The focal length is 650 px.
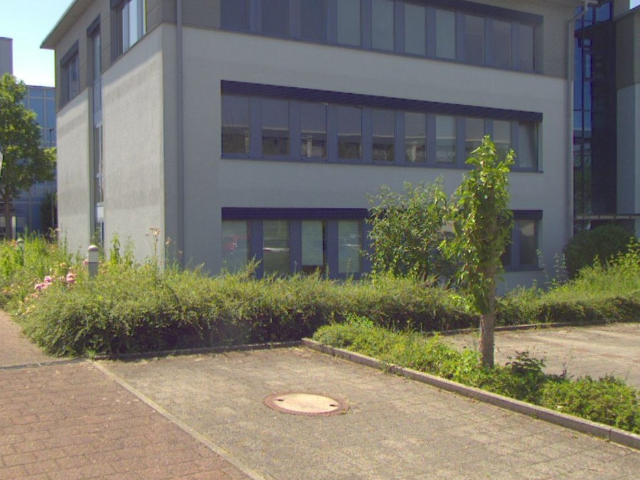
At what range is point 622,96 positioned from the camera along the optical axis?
26210mm

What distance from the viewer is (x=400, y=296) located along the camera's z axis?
997 centimetres

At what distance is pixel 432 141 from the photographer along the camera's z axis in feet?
68.3

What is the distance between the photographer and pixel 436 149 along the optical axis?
20865mm

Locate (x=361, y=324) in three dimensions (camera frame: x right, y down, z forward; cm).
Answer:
(49, 102, 840)

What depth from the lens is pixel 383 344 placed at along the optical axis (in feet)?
24.5

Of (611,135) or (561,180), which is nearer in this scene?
(561,180)

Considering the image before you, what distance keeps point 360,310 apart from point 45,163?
35.9 m

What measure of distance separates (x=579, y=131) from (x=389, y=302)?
56.9 feet

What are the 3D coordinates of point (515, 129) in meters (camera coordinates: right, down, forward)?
(6.36, -3.52, 22.83)

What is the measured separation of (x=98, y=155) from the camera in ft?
72.5

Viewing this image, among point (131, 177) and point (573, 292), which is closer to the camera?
point (573, 292)

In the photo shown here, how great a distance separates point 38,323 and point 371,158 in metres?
13.3

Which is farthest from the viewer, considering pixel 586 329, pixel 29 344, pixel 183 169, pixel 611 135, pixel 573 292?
pixel 611 135

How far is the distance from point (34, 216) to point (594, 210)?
37.8 metres

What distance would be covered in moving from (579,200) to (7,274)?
70.5 feet

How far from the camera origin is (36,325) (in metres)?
7.69

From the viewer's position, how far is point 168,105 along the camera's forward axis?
15.7 meters

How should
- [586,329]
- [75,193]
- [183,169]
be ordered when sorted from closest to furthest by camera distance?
[586,329] → [183,169] → [75,193]

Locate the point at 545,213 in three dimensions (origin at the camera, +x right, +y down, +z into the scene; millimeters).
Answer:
(7514, -869, 23419)

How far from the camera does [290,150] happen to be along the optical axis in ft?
58.8

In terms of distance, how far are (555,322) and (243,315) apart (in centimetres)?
586

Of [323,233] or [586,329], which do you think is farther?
[323,233]
